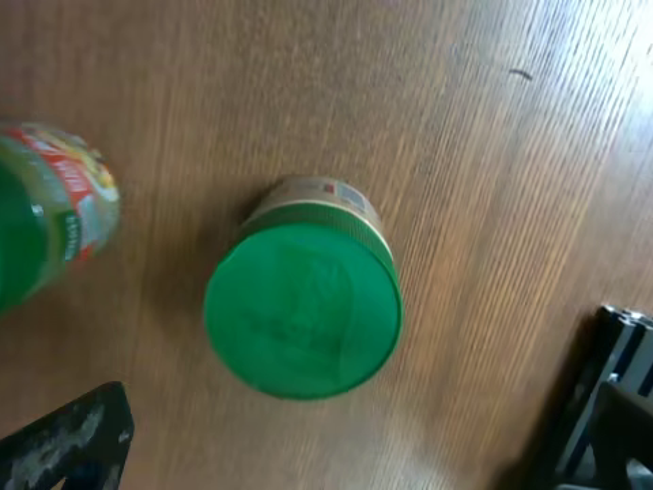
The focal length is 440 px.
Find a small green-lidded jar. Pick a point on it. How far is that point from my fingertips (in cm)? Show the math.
Where the fingertips would meet: pixel (365, 405), depth ~ 9.5 cm
Small green-lidded jar: pixel (302, 305), depth ~ 14.5 cm
Forward = object depth - fingertip depth = 14.5 - 9.5 = 5.0 cm
Right of the fingertips ~ -2.1 cm
Down from the fingertips ~ -1.4 cm
Distance = sqrt(forward**2 + right**2 + down**2) = sqrt(5.0**2 + (-2.1)**2 + (-1.4)**2) = 5.6 cm
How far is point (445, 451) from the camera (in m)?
0.27
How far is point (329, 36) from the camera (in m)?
0.20
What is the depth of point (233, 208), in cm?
21.7
